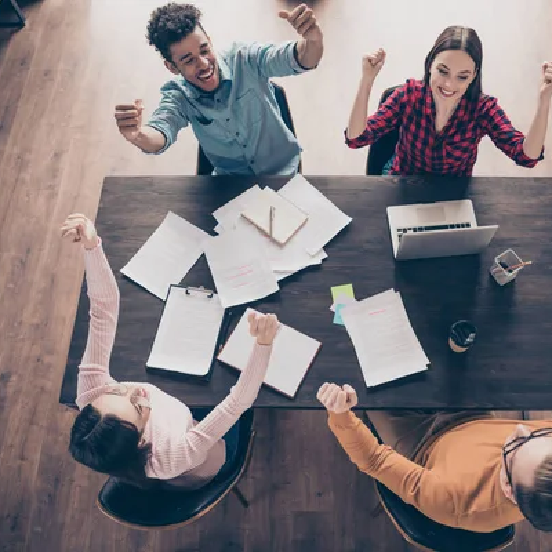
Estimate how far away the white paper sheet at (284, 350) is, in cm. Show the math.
Opposite edges: (232, 331), (307, 371)
Actual span parallel to the image plane ≈ 28.0 cm
Span in pixels = √((307 − 232)² + (371 − 331)²) = 85 px
Focal length ≈ 540 px
Distance = focal length × actual span / span in pixels = 540 × 28.0 / 85 = 177.9 cm
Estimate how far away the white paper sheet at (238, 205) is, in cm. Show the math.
Opposite edges: (216, 221), (261, 190)
Actual span parallel to the image plane ≈ 20.1 cm
Span in pixels = √((261 − 216)² + (221 − 190)²) = 55 px
Distance = focal length × actual span / span in pixels = 540 × 20.1 / 55 = 197.3 cm
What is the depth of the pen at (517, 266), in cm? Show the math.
Opposite edges: (498, 264), (532, 263)
Actual span parallel to the image plane ≈ 11.2 cm
Span in pixels = √((532 − 498)² + (264 − 263)²) = 34 px
Distance = focal length × actual span / span in pixels = 540 × 11.2 / 34 = 177.9 cm
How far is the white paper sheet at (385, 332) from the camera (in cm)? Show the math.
Opposite edges: (369, 296), (399, 379)
Actual span parallel to the image plane ≈ 28.9 cm
Span in pixels = √((399 − 369)² + (379 − 296)²) = 88 px
Distance = focal length × actual span / span in pixels = 540 × 28.9 / 88 = 177.3 cm
